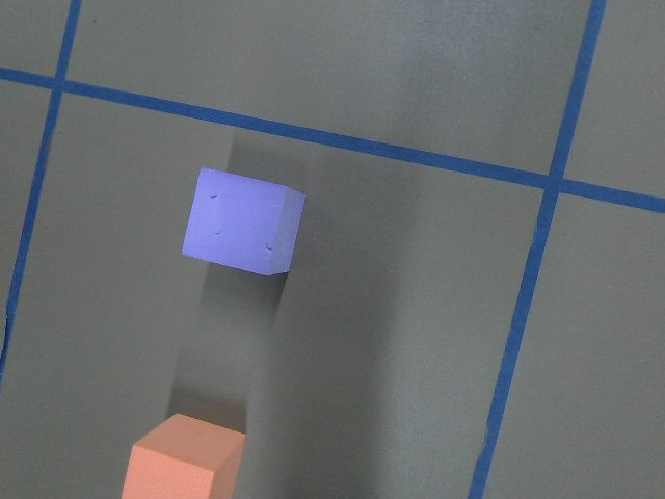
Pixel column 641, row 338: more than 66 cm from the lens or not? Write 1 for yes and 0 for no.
0
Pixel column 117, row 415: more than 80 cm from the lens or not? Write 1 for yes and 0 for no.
0
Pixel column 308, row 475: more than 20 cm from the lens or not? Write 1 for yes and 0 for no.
1
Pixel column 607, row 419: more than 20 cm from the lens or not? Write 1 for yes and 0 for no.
1
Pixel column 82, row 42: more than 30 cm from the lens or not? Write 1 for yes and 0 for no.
1
